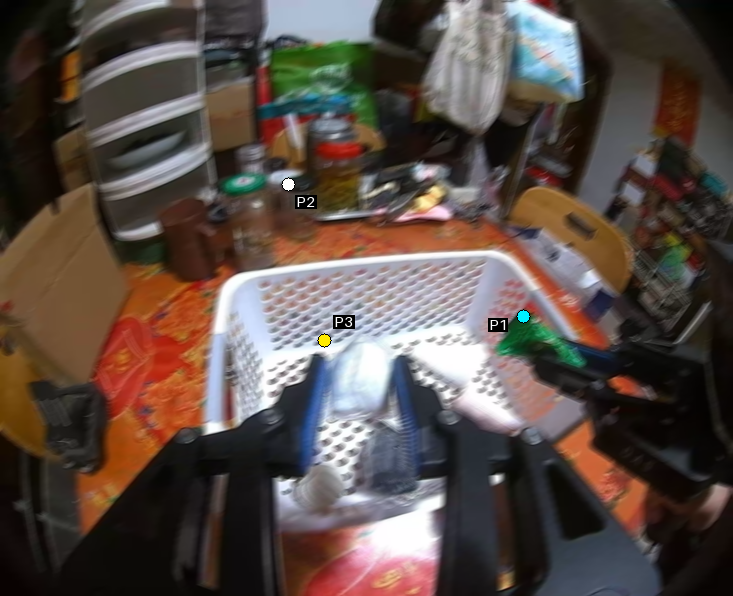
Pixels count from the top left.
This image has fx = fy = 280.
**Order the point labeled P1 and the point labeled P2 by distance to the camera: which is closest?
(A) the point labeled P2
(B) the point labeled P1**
B

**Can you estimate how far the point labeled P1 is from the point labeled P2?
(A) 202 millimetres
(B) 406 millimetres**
B

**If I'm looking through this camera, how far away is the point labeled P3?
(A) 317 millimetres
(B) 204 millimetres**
A

